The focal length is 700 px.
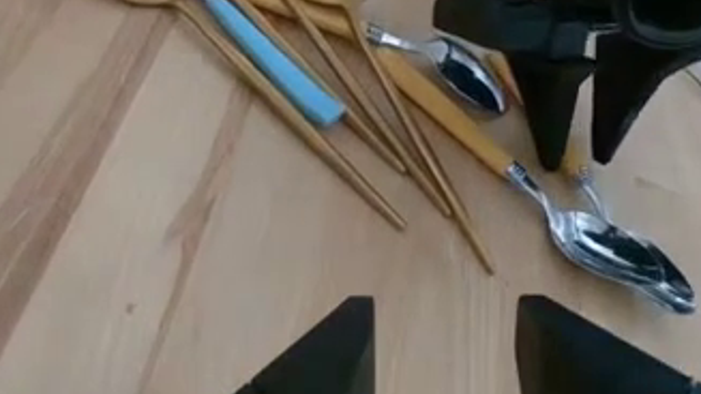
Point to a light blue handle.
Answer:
(271, 56)

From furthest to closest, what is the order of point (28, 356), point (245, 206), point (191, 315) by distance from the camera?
point (245, 206) > point (191, 315) > point (28, 356)

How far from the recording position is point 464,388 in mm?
288

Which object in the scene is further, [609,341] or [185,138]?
[185,138]

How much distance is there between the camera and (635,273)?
13.54 inches

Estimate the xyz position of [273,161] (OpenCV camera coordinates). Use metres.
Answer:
(-0.034, -0.016, 0.313)

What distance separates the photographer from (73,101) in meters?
0.29

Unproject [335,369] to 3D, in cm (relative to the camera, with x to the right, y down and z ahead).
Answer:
(-0.2, 1.9, 7.7)

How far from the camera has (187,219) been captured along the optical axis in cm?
28.0

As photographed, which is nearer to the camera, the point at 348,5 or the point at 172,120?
the point at 172,120

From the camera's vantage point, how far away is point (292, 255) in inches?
11.42

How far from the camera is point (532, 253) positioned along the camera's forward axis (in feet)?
1.14

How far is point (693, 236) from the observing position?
409mm

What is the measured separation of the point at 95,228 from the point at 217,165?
0.06 metres

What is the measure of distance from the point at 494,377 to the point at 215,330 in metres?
0.12

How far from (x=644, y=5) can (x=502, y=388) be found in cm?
18.9

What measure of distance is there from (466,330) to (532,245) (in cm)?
7.1

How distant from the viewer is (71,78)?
295mm
